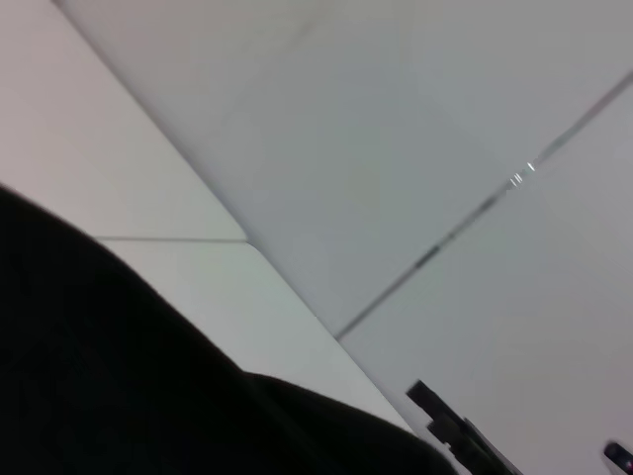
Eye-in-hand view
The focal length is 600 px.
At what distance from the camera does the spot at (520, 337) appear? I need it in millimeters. 802 mm
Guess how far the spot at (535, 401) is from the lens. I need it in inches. 31.3 in
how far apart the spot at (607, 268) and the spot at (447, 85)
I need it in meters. 0.320 m
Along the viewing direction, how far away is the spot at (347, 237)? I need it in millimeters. 885 mm
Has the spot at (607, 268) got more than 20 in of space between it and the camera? Yes
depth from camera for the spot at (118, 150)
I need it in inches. 31.1 in
